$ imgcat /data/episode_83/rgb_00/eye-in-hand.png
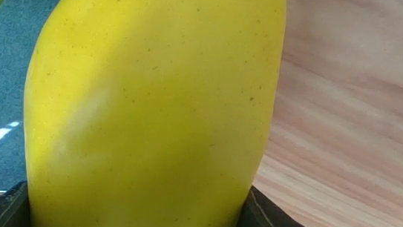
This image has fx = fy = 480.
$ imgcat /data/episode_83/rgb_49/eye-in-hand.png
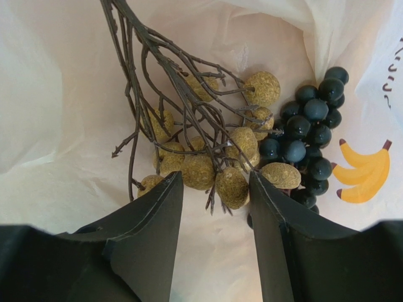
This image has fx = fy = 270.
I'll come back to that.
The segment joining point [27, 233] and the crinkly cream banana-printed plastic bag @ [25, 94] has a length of 6 in.
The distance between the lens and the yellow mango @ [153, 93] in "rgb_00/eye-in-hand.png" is 4 in.
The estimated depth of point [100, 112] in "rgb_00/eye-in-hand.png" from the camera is 4 in.
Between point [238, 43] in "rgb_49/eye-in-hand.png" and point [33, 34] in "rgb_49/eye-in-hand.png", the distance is 5 in.
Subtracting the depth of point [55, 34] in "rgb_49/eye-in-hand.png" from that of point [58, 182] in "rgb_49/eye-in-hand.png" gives 1 in.
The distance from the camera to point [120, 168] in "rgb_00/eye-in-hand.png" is 4 in.
